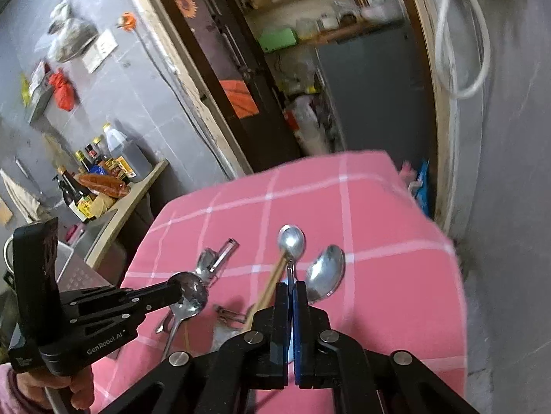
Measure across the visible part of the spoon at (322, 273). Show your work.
Physical size ~ 3.3 cm
Edge pixels: (311, 262), (336, 287)
Apparent size = sqrt((336 - 311)**2 + (287 - 262)**2) = 35 px
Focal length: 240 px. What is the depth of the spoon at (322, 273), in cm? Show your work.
Depth = focal length * physical size / apparent size = 240 * 3.3 / 35 = 22.6 cm
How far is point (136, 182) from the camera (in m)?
0.728
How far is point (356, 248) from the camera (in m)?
0.222
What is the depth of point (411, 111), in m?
0.863
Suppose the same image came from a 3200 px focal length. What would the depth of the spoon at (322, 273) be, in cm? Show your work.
Depth = focal length * physical size / apparent size = 3200 * 3.3 / 35 = 301.7 cm
